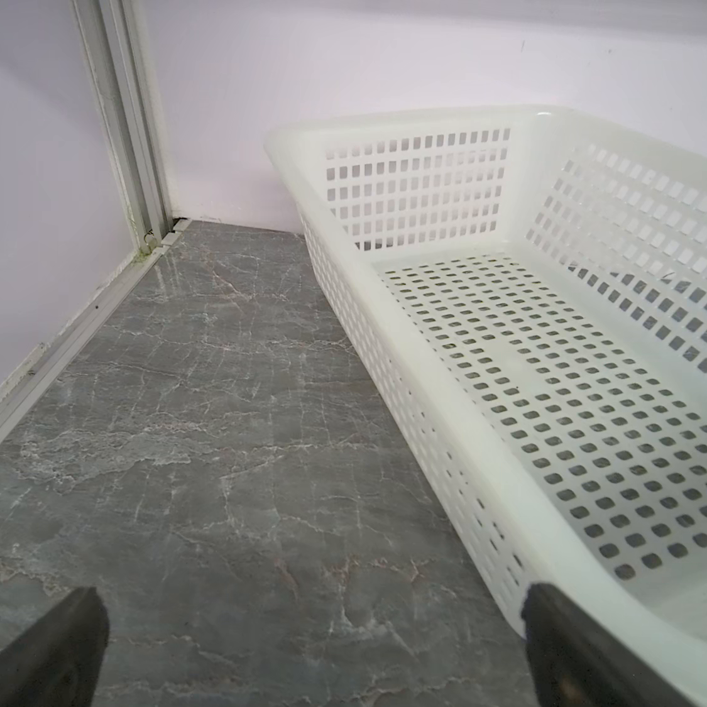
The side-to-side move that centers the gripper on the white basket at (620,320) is 229 millimetres to the right.
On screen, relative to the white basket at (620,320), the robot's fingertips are lower.
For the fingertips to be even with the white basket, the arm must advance 224 millimetres.
